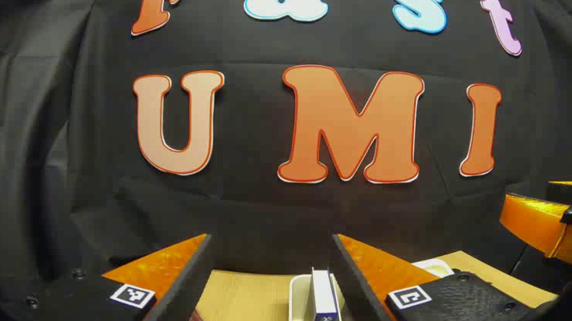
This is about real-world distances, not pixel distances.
**Question:** What's the spatial distance between the spot at x=153, y=168 and the spot at x=238, y=122? Tell me briefly.
**Answer:** It's about 26.3 cm.

**Question:** What's the distance from my viewpoint to the spot at x=238, y=122? Tell me briefly.
**Answer:** About 55.2 cm.

**Question:** Tell me the distance between the camera and the spot at x=366, y=70. Tell me briefly.
**Answer:** 50.2 cm or so.

